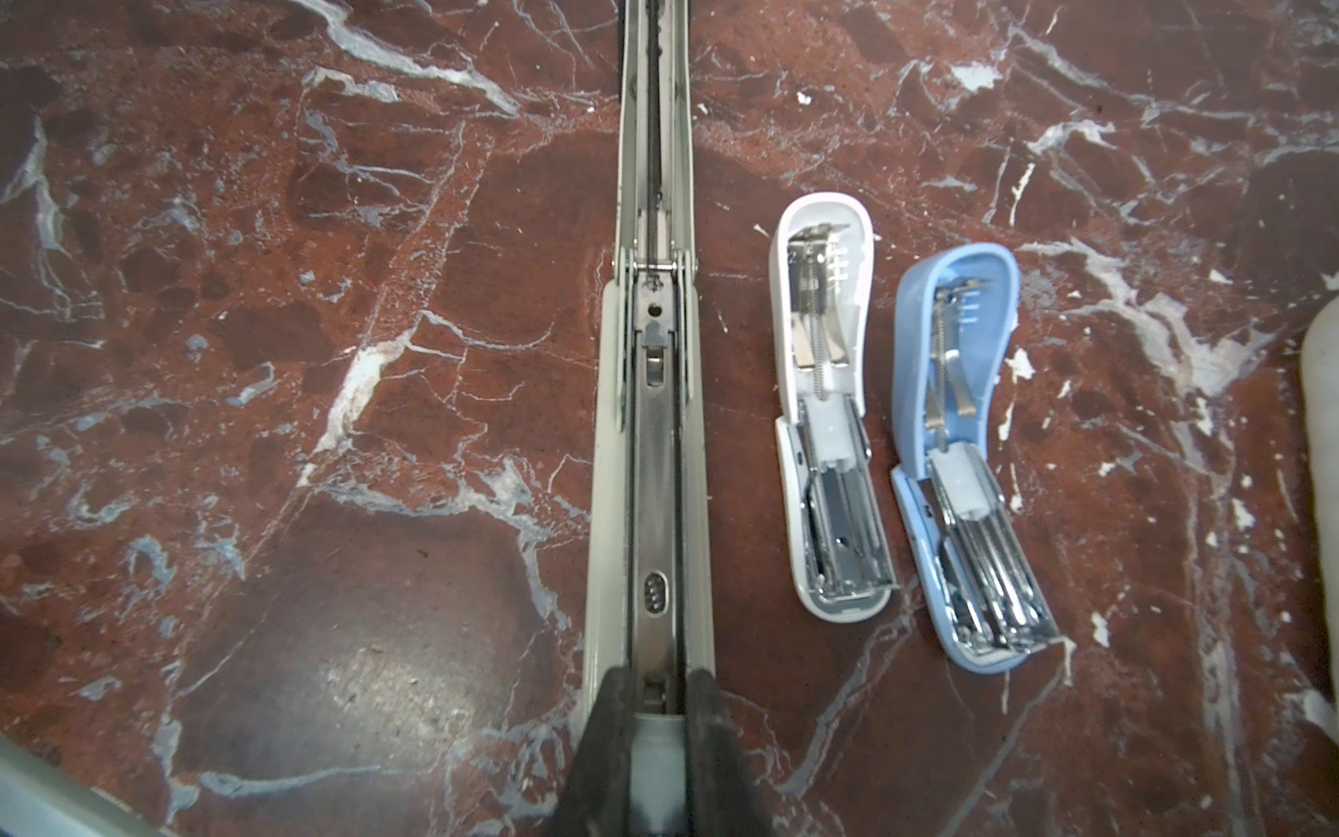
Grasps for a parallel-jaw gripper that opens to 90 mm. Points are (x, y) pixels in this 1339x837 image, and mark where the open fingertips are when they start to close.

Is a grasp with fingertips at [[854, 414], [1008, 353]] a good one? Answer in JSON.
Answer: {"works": true}

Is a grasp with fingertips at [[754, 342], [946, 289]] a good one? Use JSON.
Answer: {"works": false, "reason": "blocked"}

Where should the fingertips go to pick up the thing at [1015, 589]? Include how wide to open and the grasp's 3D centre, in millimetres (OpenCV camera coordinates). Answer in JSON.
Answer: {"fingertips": [[865, 403], [997, 392]], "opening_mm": 42, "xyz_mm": [83, -7, 139]}

